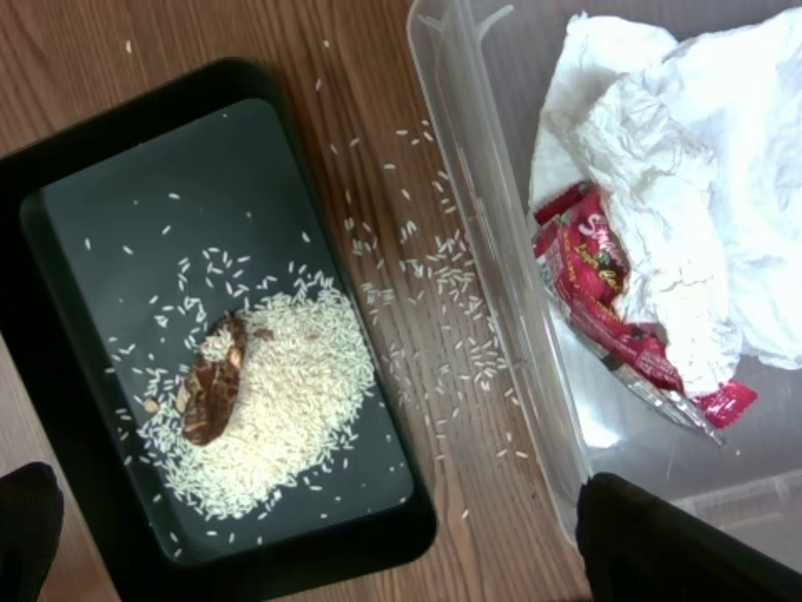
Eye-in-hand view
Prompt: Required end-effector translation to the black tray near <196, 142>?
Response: Left: 2.7 in / up: 0.8 in / forward: 9.2 in

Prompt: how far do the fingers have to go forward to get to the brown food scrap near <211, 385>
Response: ~6.8 in

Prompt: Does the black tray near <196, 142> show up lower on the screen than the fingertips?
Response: No

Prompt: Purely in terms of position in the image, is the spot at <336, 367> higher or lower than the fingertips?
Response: Higher

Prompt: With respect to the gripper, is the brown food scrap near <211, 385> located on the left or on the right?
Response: Left

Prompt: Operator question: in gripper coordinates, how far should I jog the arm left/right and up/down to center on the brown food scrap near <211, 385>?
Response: Left: 2.4 in / down: 3.8 in

